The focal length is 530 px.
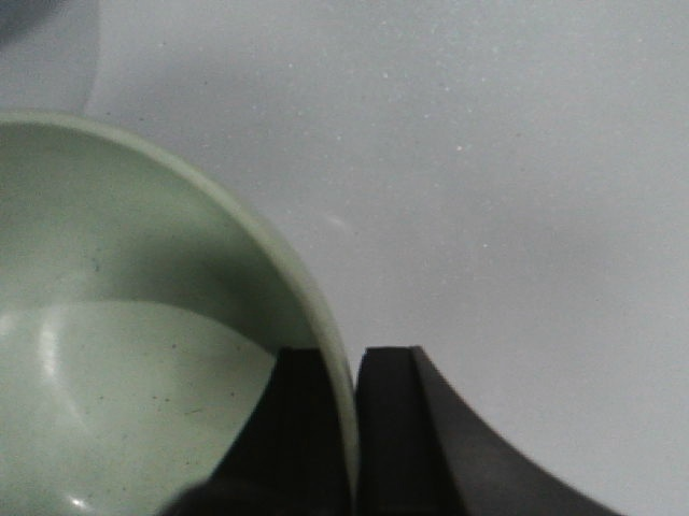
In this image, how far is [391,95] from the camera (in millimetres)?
192

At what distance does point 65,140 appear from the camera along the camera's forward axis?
132 millimetres

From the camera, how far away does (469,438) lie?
80 millimetres

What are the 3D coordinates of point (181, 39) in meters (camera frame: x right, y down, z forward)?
(-0.061, -0.078, 0.203)

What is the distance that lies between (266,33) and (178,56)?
1.38 inches

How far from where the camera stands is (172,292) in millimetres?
149

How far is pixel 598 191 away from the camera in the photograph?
0.594 ft

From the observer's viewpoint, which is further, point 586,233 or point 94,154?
point 586,233

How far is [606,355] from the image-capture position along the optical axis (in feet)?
0.586

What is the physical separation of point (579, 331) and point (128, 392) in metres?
0.144

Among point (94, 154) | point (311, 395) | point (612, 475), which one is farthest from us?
point (612, 475)

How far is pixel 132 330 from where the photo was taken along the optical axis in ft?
0.489

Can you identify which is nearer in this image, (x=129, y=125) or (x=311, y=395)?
(x=311, y=395)

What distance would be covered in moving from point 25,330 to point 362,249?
4.17 inches

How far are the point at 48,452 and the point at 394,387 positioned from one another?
4.03 inches

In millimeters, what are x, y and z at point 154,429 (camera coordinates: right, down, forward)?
(-51, 51, 147)

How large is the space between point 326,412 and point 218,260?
7.0 cm

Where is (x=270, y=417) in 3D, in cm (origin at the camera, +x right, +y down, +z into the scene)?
(-1.2, 2.9, 8.8)

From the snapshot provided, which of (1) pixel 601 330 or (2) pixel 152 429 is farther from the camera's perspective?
(1) pixel 601 330

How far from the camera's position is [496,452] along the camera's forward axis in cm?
7.6

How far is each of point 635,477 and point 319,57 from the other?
181 mm

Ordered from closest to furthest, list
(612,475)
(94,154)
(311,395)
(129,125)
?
(311,395)
(94,154)
(612,475)
(129,125)

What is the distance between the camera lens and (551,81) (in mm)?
185
